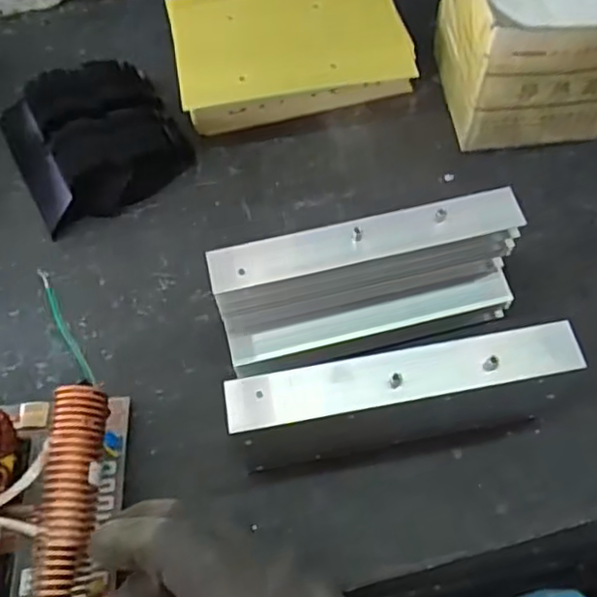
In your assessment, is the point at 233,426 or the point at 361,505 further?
the point at 361,505

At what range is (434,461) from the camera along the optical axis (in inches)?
14.38

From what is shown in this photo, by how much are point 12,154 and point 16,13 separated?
0.535ft

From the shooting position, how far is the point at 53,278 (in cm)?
42.6

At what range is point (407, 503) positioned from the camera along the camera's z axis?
0.35m

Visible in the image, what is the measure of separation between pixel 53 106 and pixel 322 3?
21.3 centimetres

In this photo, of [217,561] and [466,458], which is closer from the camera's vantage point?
[217,561]

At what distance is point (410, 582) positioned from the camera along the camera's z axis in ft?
1.10

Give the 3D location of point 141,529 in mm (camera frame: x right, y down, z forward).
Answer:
(-68, 101, 285)

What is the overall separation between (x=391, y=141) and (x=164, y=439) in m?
0.27

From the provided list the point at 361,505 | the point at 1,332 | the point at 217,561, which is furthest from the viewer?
the point at 1,332

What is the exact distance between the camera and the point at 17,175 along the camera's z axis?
468mm

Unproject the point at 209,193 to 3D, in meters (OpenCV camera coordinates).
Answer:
(-0.064, -0.076, 0.457)

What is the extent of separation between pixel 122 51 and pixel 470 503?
1.432 feet

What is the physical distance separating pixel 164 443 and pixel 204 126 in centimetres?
23.2

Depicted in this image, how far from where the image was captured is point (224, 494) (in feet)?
1.18

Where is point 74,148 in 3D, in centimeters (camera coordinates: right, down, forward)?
(-15.1, -10.2, 43.4)

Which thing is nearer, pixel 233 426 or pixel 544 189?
pixel 233 426

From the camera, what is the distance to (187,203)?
453 mm

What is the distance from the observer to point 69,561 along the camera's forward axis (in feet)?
0.99

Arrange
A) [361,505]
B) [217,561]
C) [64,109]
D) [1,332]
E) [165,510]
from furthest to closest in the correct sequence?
[64,109] > [1,332] > [361,505] > [165,510] > [217,561]

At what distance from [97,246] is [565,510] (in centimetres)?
33.4

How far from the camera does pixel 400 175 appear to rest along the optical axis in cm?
46.2
